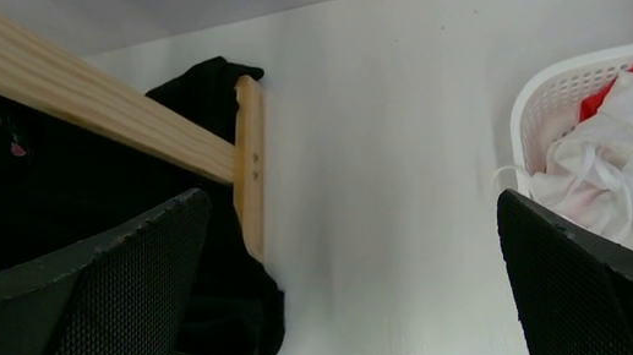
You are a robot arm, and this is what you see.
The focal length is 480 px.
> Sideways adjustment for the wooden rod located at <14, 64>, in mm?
Left by 232 mm
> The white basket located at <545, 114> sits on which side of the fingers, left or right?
Right
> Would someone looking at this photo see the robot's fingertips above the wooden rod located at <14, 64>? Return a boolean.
False
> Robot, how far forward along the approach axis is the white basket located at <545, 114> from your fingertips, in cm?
Roughly 26.4 cm
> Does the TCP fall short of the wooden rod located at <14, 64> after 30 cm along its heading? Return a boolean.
False
